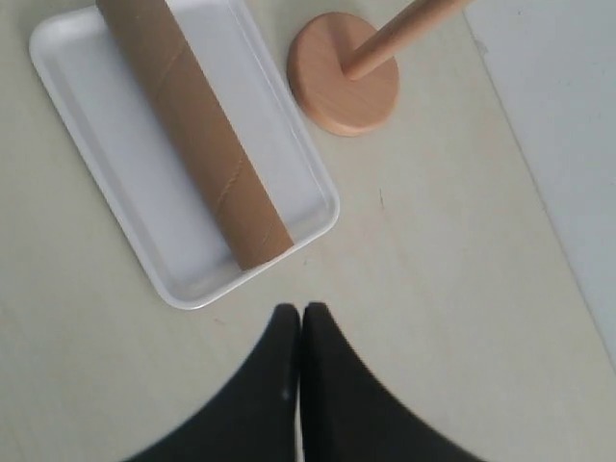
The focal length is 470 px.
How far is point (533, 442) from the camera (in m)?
0.562
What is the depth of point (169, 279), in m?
0.400
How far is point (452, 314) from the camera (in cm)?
53.6
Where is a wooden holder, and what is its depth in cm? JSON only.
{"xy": [345, 85], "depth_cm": 48.8}
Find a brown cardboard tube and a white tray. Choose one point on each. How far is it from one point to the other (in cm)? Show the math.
Brown cardboard tube: pixel (196, 134), depth ~ 37.0 cm
White tray: pixel (124, 183), depth ~ 39.4 cm
Offset across the image ~ 7.5 cm
Depth offset = 39.4 - 37.0 = 2.4 cm
Distance = sqrt(offset across the image**2 + depth offset**2) = sqrt(7.5**2 + 2.4**2) = 7.9 cm
